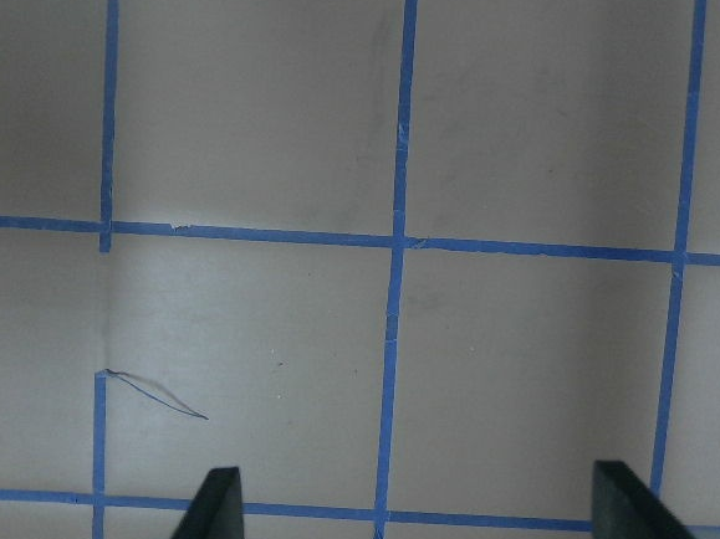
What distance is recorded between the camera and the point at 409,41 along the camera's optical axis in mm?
474

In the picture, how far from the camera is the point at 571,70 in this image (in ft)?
1.552

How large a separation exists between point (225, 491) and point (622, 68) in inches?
18.60

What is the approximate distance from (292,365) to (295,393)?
24mm

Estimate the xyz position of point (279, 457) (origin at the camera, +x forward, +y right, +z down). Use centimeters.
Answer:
(50.4, -7.0, 16.4)

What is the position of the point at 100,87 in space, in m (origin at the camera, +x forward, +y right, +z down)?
(0.482, -0.215, -0.151)

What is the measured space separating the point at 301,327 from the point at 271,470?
0.422 ft

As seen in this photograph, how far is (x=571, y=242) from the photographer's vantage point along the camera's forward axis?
1.590 ft

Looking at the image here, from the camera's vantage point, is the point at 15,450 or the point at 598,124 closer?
the point at 598,124

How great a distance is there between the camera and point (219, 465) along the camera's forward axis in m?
0.505

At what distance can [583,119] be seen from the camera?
0.476m

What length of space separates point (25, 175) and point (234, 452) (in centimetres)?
29.4

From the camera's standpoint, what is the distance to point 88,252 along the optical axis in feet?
1.617

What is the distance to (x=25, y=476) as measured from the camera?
50.9cm

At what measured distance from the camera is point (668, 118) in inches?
18.69

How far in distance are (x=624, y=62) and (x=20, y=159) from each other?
50.8cm

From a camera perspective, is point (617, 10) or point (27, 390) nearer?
point (617, 10)

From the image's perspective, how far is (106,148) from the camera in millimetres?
486

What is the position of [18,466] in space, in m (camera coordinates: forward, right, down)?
(0.509, -0.299, 0.172)

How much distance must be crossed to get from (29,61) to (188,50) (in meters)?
0.133
